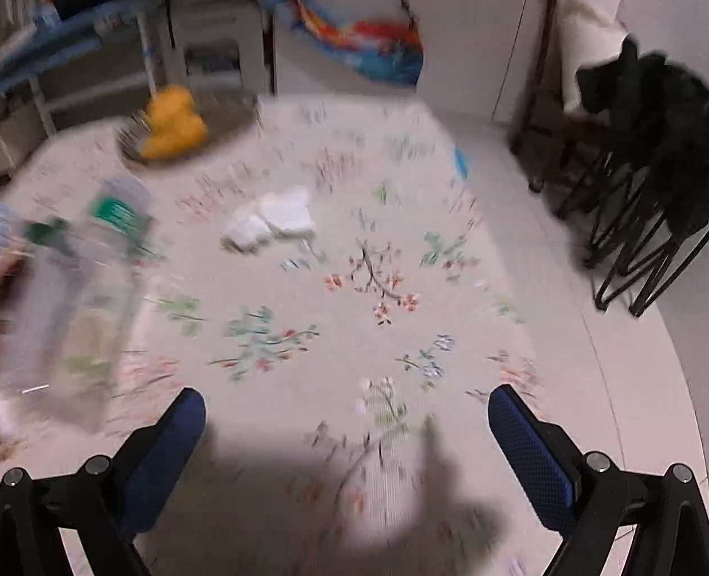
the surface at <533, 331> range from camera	69.9 centimetres
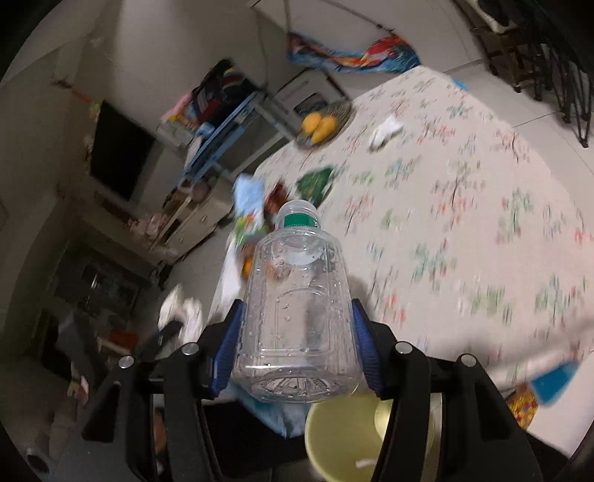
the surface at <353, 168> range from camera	30.4 centimetres
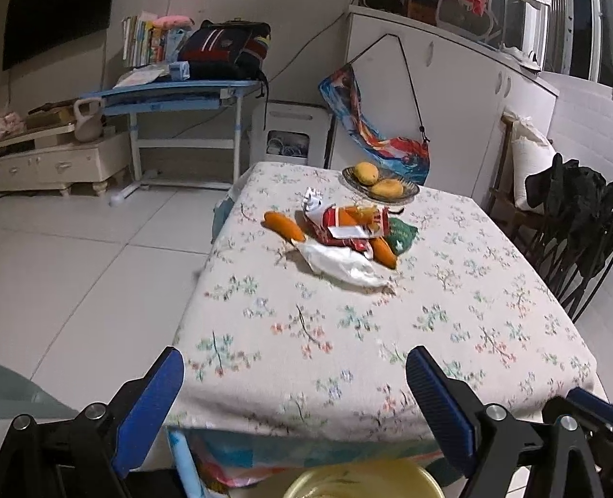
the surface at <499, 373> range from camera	21.8 centimetres
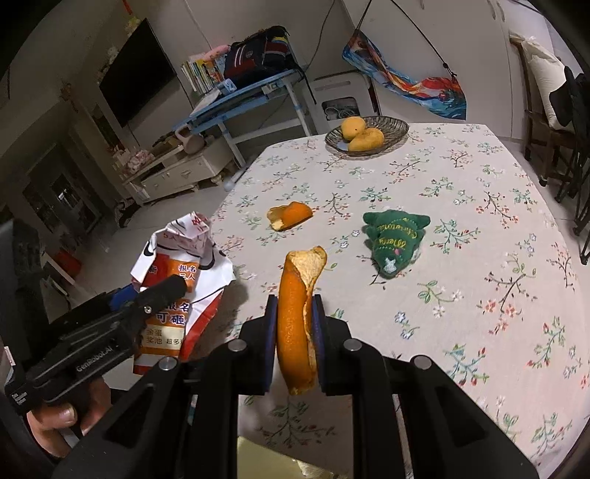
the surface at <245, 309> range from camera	21.0 centimetres
